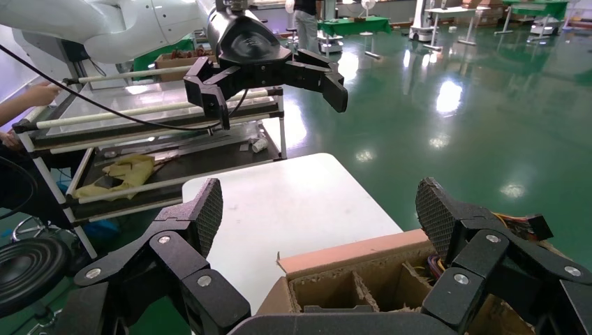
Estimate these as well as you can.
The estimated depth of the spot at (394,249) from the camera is 46.0cm.
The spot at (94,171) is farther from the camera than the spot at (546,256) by 211.5cm.
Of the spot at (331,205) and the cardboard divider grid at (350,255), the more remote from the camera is the spot at (331,205).
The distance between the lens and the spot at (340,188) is 101.4cm.
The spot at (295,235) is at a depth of 83.9cm.
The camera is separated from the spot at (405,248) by 46.3cm.
